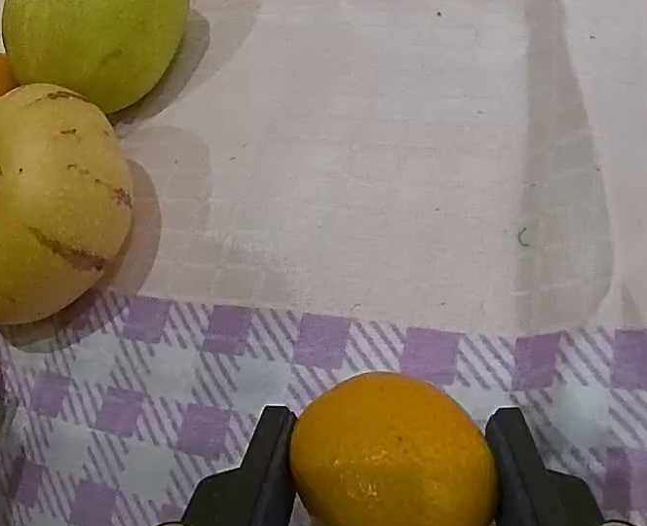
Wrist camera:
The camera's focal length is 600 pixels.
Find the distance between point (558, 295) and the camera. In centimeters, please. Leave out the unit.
12.6
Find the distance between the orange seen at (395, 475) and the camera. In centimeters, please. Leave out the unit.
9.2
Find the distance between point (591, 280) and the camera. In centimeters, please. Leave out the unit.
12.2
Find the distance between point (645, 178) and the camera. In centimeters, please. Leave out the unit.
13.5
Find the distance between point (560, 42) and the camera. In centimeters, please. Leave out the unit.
15.7
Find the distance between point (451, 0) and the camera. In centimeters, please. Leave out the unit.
18.3
